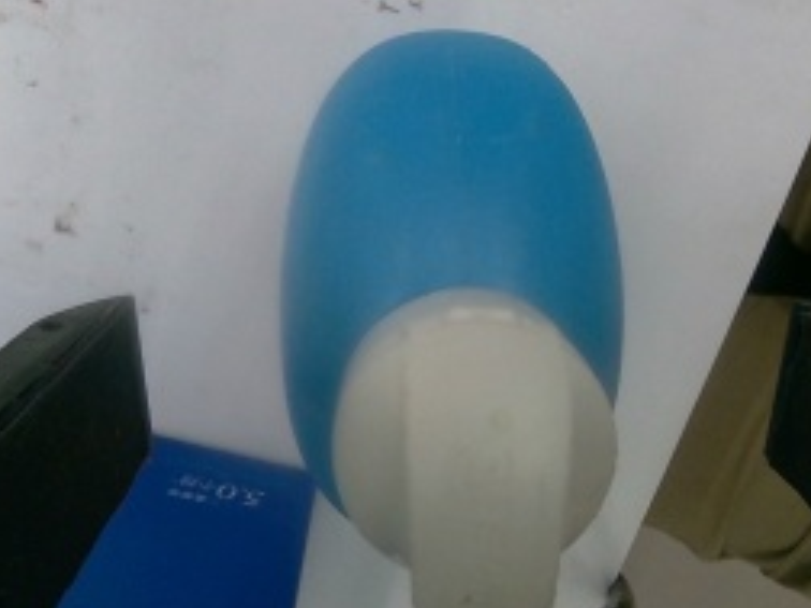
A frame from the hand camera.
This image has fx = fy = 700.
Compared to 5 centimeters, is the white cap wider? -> No
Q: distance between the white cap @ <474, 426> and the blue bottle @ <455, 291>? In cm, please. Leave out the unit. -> 2.0
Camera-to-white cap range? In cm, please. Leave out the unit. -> 7.1
